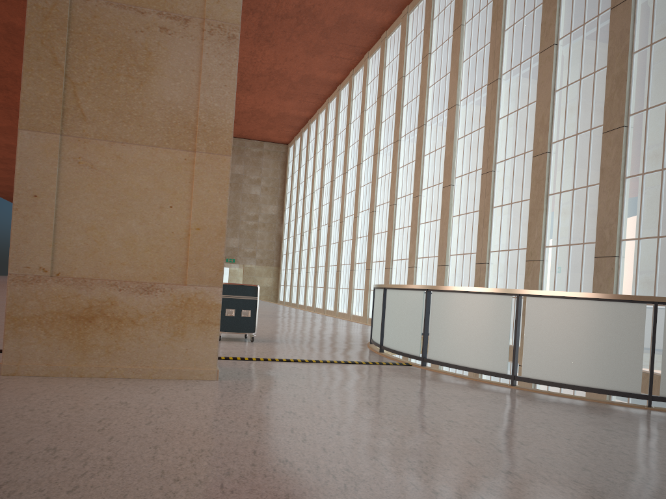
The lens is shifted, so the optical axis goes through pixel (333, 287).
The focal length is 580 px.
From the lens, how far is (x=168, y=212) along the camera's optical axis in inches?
347

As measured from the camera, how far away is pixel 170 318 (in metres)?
8.81

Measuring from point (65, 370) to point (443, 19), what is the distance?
24944 mm

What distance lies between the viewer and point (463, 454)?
5655 mm

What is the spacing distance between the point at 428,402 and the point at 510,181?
14529 millimetres

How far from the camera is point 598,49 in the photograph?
16776mm

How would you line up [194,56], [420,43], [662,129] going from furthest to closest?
1. [420,43]
2. [662,129]
3. [194,56]

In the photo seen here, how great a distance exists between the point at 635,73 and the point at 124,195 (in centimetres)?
1375

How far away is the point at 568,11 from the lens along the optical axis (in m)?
18.2

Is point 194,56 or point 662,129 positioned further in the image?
point 662,129

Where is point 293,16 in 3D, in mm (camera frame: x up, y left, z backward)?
(15807, 2296, -33583)

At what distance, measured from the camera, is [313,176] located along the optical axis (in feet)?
167

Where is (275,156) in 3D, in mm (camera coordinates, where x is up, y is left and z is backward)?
(14475, 6357, -63563)

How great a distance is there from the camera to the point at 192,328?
8.90 meters

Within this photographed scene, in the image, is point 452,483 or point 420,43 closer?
point 452,483

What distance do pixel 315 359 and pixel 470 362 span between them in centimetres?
334

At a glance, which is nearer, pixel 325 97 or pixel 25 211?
pixel 25 211

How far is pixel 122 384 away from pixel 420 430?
4.28 meters

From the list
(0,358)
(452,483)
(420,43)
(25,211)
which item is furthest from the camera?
(420,43)

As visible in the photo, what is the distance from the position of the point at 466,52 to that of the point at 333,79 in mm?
20088

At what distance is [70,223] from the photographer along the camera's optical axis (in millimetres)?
8437

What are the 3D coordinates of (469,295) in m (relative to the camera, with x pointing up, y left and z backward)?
(-0.17, -2.67, -11.28)

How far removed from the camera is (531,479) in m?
5.01
